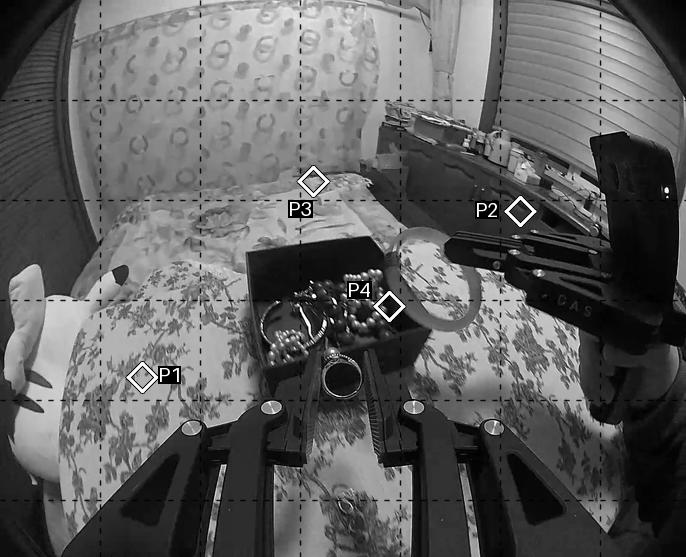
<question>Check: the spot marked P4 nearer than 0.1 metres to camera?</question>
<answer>no</answer>
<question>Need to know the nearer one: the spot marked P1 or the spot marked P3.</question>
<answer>spot marked P1</answer>
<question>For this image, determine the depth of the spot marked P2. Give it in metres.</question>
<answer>1.106</answer>
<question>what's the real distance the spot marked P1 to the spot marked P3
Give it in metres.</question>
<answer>1.304</answer>
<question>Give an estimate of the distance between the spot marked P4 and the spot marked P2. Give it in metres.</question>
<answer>1.302</answer>
